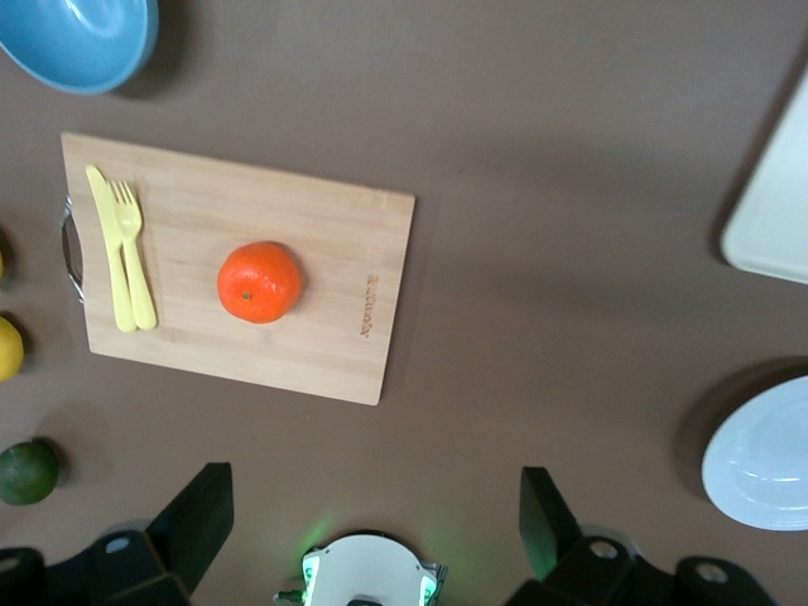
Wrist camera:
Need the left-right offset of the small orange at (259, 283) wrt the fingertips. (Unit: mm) 123 mm to the left
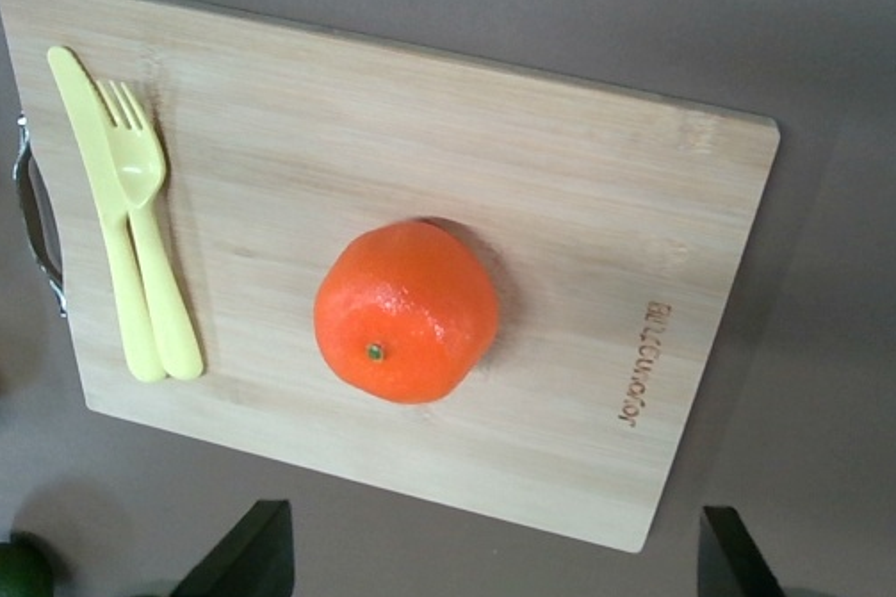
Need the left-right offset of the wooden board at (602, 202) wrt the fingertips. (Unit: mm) 36 mm to the right
